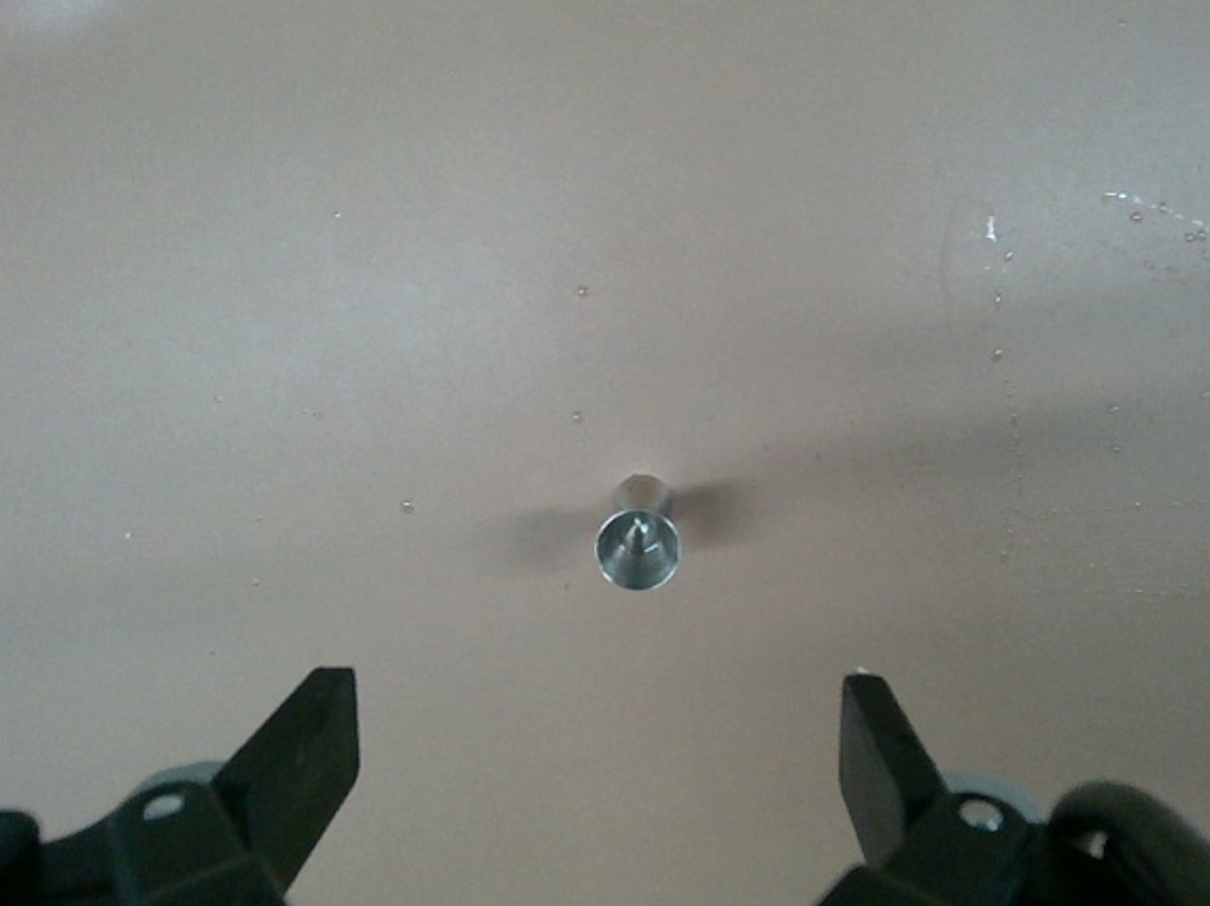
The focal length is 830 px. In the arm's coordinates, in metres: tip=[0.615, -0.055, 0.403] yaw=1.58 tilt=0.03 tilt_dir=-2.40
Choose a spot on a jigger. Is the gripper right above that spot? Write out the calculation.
Jigger: pixel (637, 546)
Going straight down, the gripper lands at: (649, 456)
Error right in the image ≈ -0.005 m
Error up in the image ≈ -0.040 m
Image right, in the arm's axes = (cos(yaw), sin(yaw)) = (cos(1.58), sin(1.58)) = (-0.009, 1.000)
Image up, in the arm's axes = (-sin(yaw), cos(yaw)) = (-1.000, -0.009)
Move = error right × image right + error up × image up = -0.005 × (-0.009, 1.000) + (-0.040) × (-1.000, -0.009) = (0.040, -0.005) m
New position = tip + move = (0.615, -0.055) + (0.040, -0.005) = (0.655, -0.060) m
Distance to move = √(0.040² + (-0.005)²) = 0.040 m
Lined up (within 0.02 m)? 0.040 ≥ 0.02, so no
